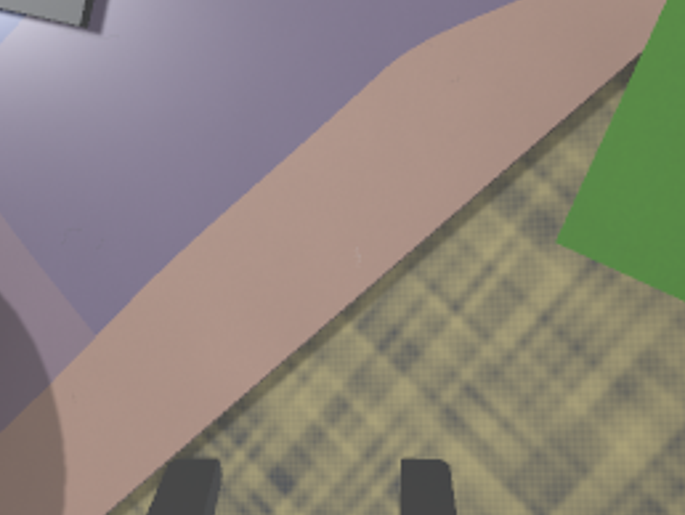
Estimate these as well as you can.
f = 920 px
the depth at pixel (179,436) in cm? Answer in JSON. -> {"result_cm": 17.9}
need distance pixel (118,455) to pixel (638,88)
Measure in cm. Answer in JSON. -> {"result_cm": 12.3}
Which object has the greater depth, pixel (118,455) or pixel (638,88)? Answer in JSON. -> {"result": "pixel (118,455)"}
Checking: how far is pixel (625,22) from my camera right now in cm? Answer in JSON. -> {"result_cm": 14.8}
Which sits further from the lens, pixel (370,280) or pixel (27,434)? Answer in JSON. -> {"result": "pixel (27,434)"}
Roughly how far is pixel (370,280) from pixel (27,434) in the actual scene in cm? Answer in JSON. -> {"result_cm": 8.0}
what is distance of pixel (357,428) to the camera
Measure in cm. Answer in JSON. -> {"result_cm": 16.7}
